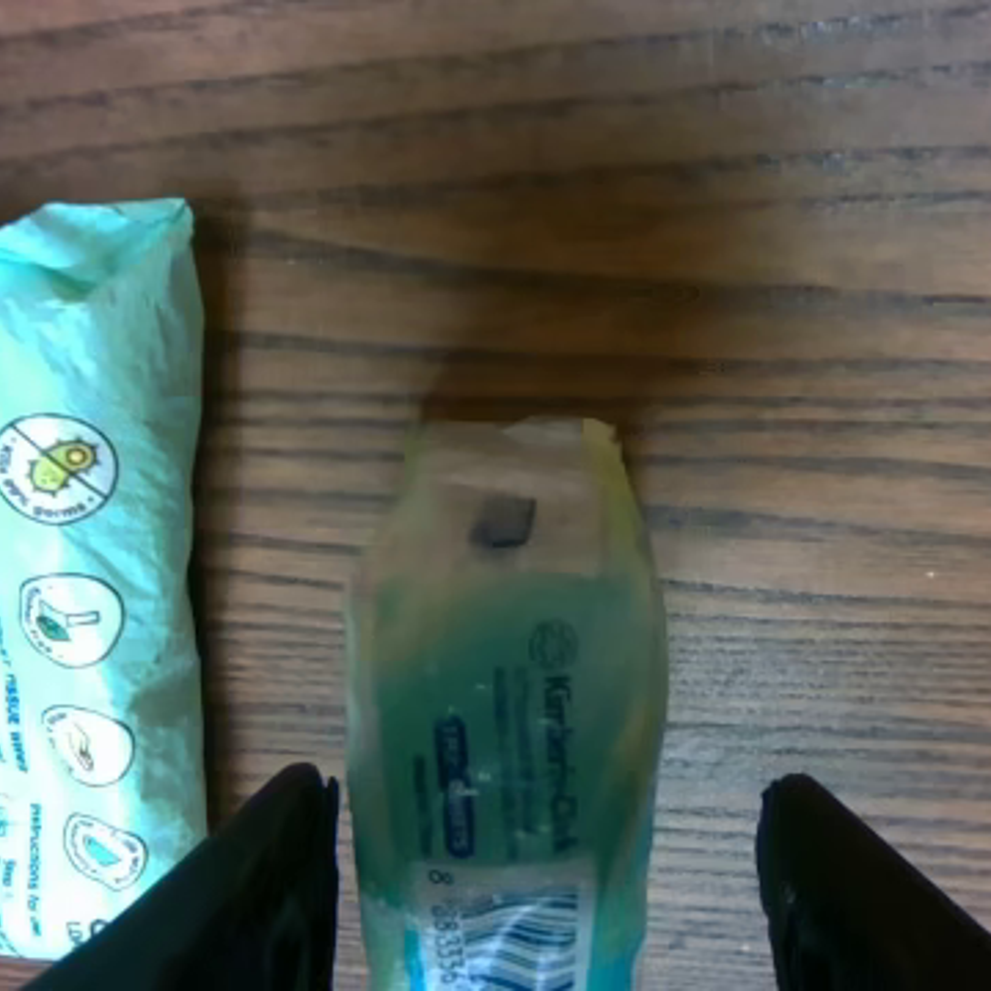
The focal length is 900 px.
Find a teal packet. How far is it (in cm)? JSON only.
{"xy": [505, 601], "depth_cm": 7.2}
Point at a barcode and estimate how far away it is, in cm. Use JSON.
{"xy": [521, 926], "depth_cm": 7.7}
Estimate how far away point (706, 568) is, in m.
0.124
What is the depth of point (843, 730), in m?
0.132
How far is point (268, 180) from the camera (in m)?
0.111
